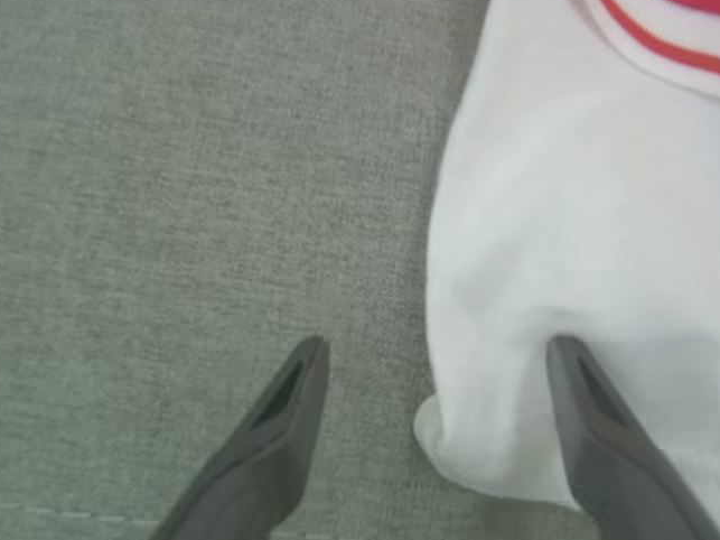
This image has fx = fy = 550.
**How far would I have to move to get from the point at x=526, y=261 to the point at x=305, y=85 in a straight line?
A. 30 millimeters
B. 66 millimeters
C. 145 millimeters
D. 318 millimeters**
B

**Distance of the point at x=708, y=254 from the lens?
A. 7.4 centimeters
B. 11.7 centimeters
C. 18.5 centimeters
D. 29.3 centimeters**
B

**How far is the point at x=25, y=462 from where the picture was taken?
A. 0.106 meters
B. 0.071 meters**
A

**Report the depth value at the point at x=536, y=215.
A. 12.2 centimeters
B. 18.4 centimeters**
A

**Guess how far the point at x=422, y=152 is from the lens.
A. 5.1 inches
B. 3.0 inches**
A

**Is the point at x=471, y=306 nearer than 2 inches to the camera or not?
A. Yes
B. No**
B

